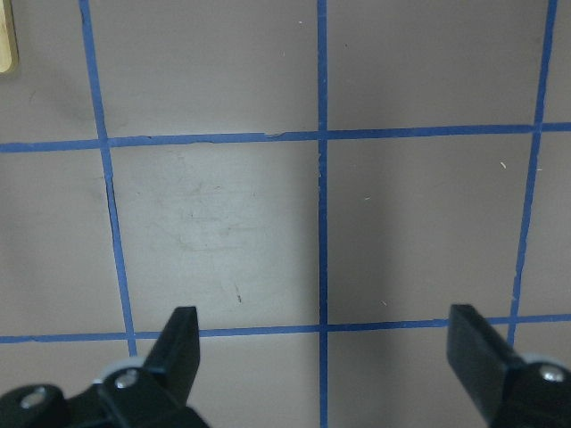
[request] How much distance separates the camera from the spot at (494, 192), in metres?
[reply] Around 0.480 metres.
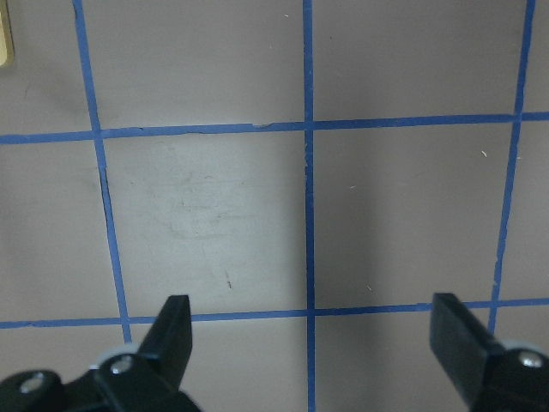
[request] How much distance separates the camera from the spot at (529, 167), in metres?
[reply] Around 0.473 metres.
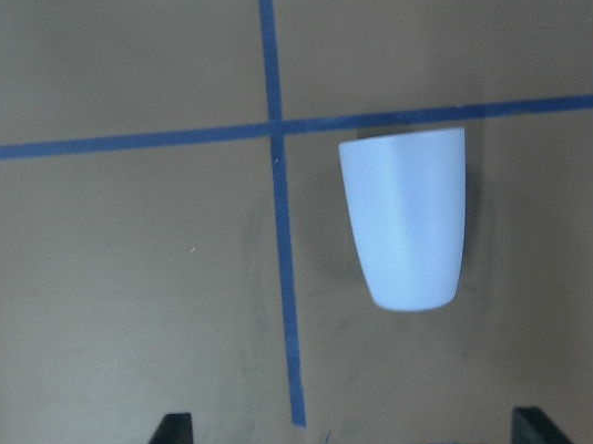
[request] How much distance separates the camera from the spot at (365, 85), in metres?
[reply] Around 0.365 metres.
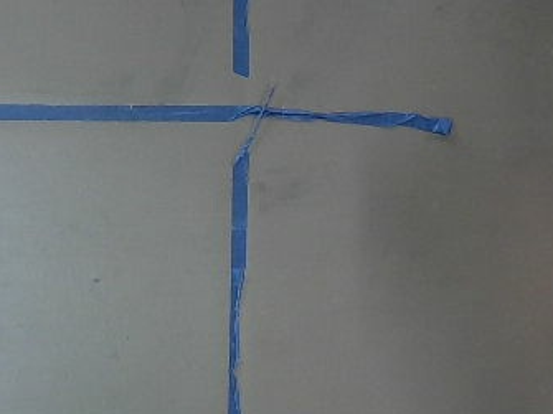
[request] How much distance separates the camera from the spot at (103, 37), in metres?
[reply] Around 0.476 metres.
